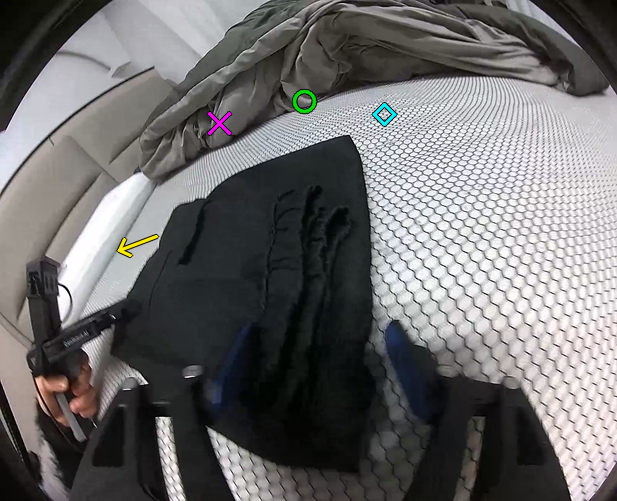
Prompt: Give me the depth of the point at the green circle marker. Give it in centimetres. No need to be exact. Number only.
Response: 46

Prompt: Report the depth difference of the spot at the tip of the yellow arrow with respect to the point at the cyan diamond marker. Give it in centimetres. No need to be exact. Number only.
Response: 21

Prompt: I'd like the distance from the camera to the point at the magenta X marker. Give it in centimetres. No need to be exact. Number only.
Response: 47

